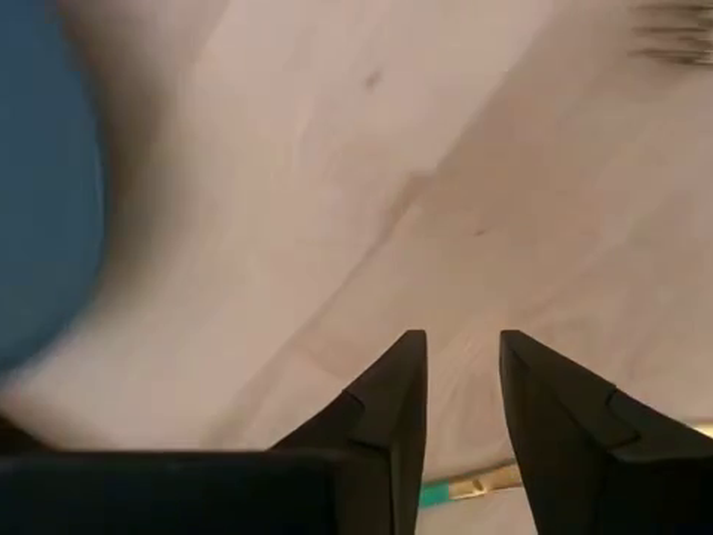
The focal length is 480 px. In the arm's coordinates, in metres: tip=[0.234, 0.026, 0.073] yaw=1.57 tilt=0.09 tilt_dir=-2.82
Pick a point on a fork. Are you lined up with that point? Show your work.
Fork: pixel (712, 31)
Where the gripper would land: (449, 261)
Gap right in the picture: about 0.092 m
Gap up in the picture: about 0.083 m
Picture right, in the arm's axes = (cos(yaw), sin(yaw)) = (cos(1.57), sin(1.57)) = (0.001, 1.000)
Picture up, in the arm's axes = (-sin(yaw), cos(yaw)) = (-1.000, 0.001)
Move = gap right * picture right + gap up * picture up = 0.092 * (0.001, 1.000) + 0.083 * (-1.000, 0.001) = (-0.083, 0.092) m
Target = tip + move = (0.234, 0.026) + (-0.083, 0.092) = (0.151, 0.118) m
Distance to move = sqrt((-0.083)^2 + 0.092^2) = 0.124 m
Lined up (within 0.02 m)? 0.124 >= 0.02, so no
